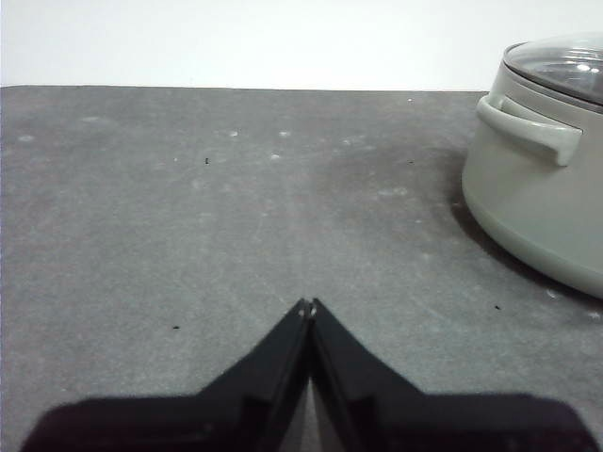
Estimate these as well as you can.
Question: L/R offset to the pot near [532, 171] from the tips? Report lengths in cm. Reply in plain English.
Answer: For the pot: 15 centimetres to the right.

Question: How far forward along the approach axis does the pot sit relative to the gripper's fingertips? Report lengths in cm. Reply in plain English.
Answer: Around 17 centimetres forward.

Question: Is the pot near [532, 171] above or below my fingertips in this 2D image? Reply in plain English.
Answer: The pot near [532, 171] appears above the fingertips in the 2D image.

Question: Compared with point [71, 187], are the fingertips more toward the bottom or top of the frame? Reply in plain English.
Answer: The fingertips are closer to the bottom edge than point [71, 187].

